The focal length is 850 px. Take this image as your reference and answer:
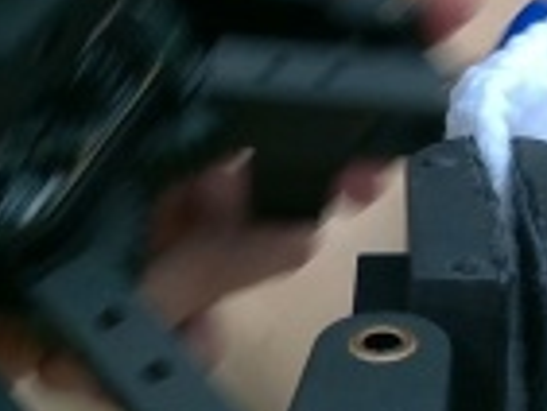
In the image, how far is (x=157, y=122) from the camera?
134 mm

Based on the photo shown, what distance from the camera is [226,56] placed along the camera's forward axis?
0.142 m

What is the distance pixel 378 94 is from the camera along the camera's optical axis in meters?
0.135

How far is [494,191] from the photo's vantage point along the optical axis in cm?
10.4

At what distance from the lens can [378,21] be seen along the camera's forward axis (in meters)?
0.151

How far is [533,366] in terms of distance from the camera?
9.2 centimetres

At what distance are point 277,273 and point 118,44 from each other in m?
0.079

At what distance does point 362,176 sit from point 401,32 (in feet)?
0.093

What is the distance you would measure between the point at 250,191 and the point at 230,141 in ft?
0.102

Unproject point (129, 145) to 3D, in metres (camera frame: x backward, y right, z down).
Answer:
(-0.125, -0.020, -0.009)

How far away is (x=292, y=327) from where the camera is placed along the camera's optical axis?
0.963 ft

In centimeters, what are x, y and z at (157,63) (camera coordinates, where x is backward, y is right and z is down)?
(-12.8, -1.6, -2.1)

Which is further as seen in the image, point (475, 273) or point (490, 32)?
point (490, 32)

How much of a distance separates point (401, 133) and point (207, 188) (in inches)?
2.01

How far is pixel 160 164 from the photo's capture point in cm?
13.6

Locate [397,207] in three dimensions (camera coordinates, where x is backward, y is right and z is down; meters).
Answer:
(-0.332, 0.050, 0.001)

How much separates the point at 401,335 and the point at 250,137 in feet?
0.224

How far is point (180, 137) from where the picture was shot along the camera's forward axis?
0.136 metres

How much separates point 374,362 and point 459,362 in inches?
0.60
